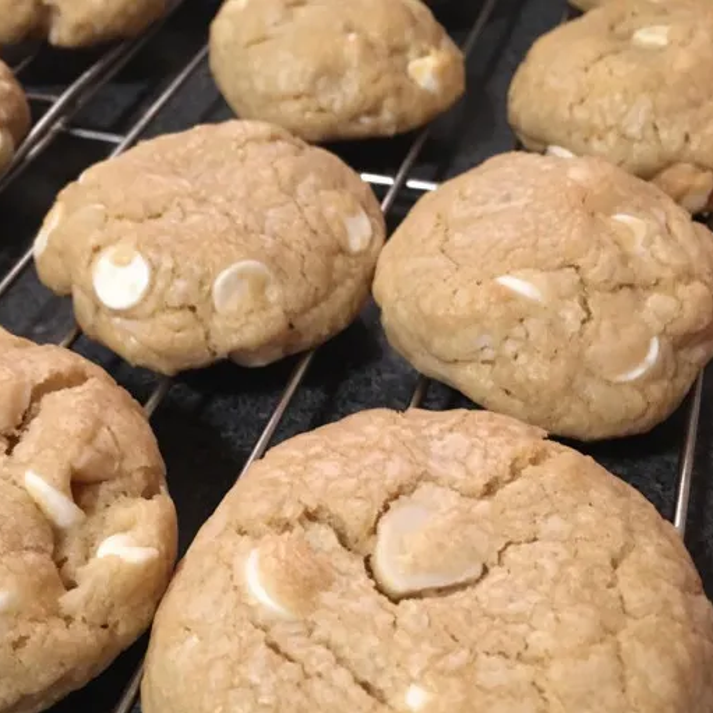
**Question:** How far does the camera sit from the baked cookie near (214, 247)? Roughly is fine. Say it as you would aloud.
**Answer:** twenty-three centimetres

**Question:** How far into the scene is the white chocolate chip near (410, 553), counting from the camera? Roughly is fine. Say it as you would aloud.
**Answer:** nineteen centimetres

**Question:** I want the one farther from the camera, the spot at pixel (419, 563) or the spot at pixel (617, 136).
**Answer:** the spot at pixel (617, 136)

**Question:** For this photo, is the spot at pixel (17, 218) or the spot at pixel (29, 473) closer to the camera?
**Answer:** the spot at pixel (29, 473)

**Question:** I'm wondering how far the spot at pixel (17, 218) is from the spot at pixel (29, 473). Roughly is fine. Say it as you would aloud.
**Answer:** nine centimetres

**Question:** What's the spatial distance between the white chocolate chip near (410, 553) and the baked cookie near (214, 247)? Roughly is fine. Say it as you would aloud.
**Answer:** seven centimetres

